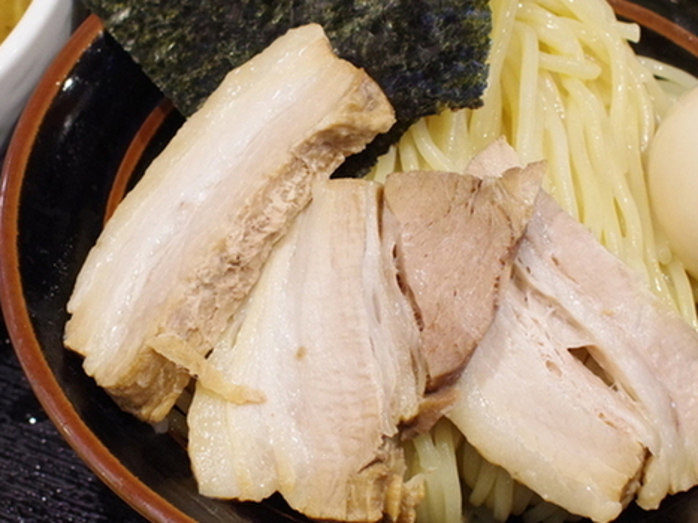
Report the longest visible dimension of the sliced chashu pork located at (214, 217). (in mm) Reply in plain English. End to end, the sliced chashu pork located at (214, 217) spans about 88 millimetres.
